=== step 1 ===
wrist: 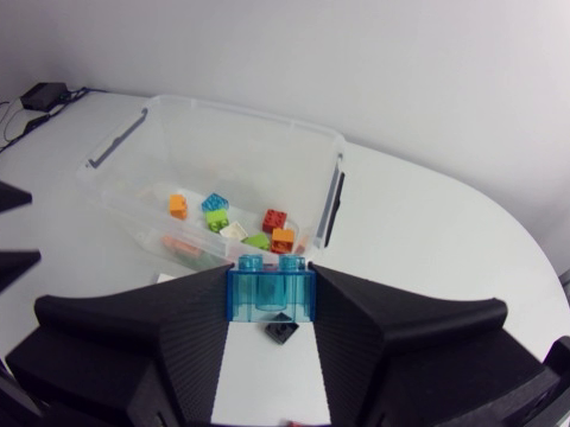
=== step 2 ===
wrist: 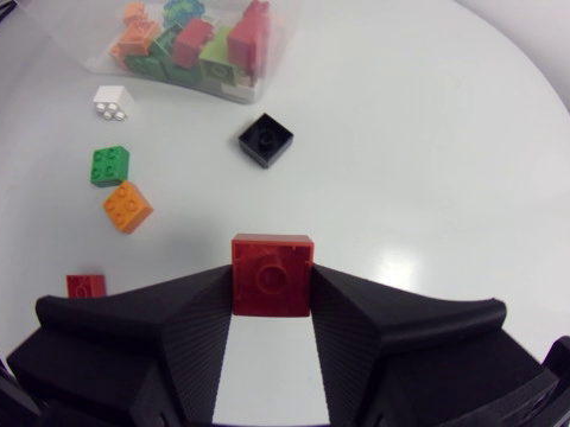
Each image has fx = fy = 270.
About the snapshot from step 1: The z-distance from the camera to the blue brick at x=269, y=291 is 9.4 cm.
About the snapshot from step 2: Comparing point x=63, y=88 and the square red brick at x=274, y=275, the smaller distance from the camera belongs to the square red brick at x=274, y=275.
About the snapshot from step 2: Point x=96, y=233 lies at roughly 20.3 cm from the camera.
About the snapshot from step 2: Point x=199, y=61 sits 17.4 cm from the camera.
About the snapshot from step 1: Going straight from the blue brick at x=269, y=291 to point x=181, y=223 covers 14.7 cm.
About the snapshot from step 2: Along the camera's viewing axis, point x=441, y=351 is 4.0 cm out.
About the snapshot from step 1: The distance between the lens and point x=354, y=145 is 58.1 cm.
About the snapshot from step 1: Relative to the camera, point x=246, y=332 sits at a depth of 33.1 cm.
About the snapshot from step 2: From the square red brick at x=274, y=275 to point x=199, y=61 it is 16.9 cm.
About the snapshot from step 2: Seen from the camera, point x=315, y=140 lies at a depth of 23.1 cm.
